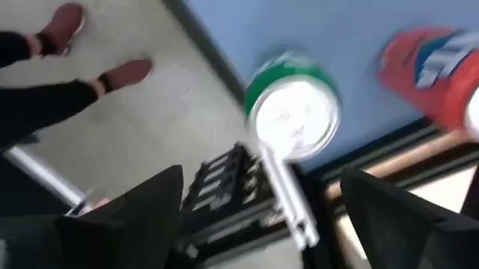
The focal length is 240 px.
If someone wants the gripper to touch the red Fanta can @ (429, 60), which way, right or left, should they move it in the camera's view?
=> Right
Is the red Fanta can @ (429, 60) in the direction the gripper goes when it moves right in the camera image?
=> Yes
